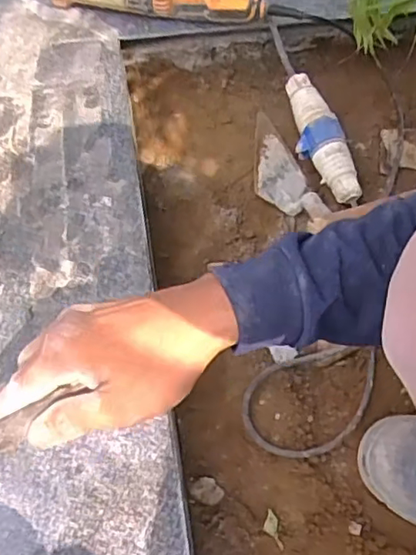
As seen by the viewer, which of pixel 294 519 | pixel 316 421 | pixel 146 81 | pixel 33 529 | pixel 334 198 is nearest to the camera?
pixel 33 529

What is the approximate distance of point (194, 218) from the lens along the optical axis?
2.542 ft

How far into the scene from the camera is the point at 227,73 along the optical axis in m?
0.929

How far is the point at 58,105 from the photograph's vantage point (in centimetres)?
77.5

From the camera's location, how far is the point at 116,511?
48.4 centimetres

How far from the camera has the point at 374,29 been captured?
73.9 cm

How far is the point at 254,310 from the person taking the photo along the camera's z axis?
32.6 centimetres

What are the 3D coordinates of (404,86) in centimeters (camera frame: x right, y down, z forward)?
(30.1, -29.2, 88.3)

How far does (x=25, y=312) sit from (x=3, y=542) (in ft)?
0.707

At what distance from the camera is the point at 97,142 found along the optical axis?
728 millimetres

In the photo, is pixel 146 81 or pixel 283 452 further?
pixel 146 81

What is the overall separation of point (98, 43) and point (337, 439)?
2.089 ft

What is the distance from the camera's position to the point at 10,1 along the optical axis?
920 mm

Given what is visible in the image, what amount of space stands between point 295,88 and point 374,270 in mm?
545

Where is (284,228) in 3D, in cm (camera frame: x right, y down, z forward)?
(10.2, -6.5, 76.8)

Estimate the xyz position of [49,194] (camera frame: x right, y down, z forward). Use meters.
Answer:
(-0.181, -0.096, 0.684)

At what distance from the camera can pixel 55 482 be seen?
50.0 centimetres

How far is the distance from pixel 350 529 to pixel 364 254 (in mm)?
344

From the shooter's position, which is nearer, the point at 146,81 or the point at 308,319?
the point at 308,319

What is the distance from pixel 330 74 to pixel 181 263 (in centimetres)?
41.2

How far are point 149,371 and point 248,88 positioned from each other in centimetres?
68.0

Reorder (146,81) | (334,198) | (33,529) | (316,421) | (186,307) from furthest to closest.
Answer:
(146,81), (334,198), (316,421), (33,529), (186,307)

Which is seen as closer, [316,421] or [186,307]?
[186,307]
